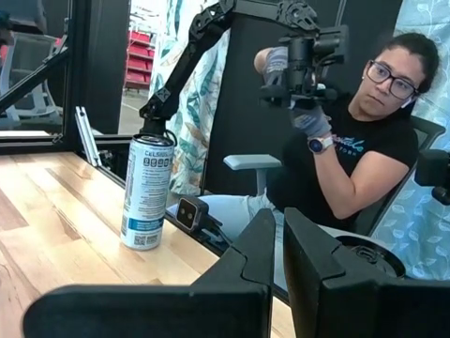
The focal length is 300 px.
**Question:** Check whether the can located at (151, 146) sits less than 10 centimetres away from the jaw tips.
**Answer:** No

